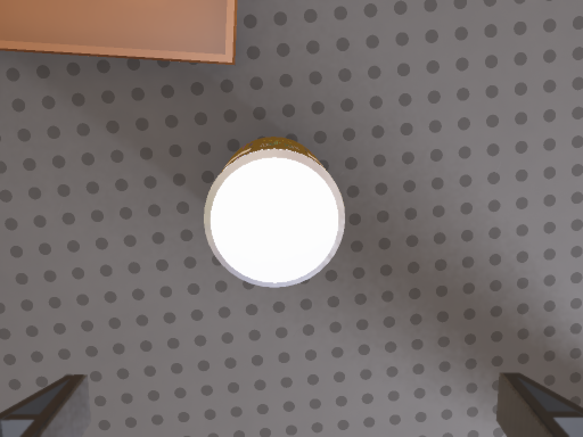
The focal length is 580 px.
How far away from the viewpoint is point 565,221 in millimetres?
418

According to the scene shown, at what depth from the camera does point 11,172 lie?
398 mm

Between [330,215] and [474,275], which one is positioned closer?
[330,215]

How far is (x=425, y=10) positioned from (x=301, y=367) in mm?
268

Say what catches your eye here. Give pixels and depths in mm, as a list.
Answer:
- can (273,214): 298 mm

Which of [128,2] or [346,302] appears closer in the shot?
[128,2]

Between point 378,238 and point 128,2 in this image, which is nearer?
point 128,2

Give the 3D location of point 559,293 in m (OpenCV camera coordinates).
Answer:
(0.199, 0.055, 0.429)

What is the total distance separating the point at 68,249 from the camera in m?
0.410

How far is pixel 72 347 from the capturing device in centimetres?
42.5

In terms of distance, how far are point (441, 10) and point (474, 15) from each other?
0.023 metres

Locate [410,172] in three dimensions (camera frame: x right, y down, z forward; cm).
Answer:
(8.4, -3.2, 40.7)

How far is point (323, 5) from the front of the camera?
38.3cm

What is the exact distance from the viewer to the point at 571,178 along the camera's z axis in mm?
412

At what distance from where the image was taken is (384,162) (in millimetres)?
405

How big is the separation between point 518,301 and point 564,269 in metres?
0.040

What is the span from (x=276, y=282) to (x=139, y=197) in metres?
0.148

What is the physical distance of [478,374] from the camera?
440 mm
